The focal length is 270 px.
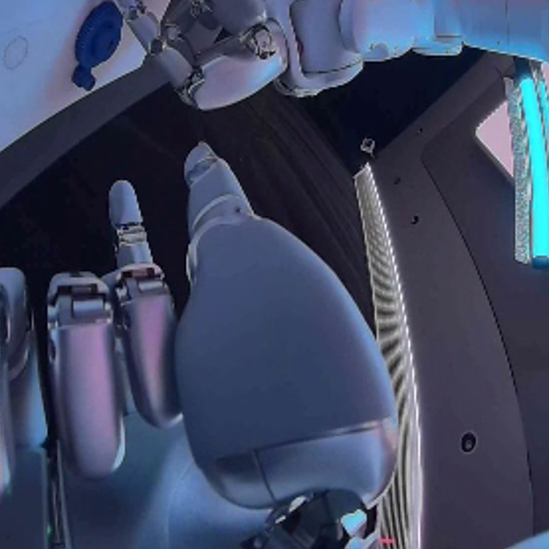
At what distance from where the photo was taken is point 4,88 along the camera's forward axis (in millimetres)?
110

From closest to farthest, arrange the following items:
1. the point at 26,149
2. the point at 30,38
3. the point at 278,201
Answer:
the point at 30,38
the point at 26,149
the point at 278,201

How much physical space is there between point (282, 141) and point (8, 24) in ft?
5.80

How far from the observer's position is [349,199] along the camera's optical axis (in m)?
2.83

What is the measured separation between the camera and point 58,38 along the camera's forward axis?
136 mm

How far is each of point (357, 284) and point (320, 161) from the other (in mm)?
908

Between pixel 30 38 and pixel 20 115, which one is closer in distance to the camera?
pixel 30 38

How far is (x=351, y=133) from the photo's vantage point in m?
3.14

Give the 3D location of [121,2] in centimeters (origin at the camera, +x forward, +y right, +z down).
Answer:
(15.8, -12.0, -19.5)

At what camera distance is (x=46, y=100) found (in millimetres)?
171

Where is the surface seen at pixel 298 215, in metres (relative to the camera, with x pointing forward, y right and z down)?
(1.543, 0.141, -0.269)

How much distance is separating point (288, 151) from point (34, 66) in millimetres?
1729

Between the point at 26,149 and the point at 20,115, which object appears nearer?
the point at 20,115

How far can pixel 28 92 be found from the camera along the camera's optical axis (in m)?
0.14

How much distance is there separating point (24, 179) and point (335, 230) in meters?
2.00

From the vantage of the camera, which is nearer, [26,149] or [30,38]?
[30,38]

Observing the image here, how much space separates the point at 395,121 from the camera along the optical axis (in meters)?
3.07

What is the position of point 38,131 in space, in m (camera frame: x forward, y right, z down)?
(0.191, -0.247, -0.125)

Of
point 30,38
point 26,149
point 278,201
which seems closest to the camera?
point 30,38

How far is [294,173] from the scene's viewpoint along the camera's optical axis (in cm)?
170.7

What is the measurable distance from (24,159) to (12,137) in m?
0.05

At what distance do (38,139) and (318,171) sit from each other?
215.4cm

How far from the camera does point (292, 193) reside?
157.4cm
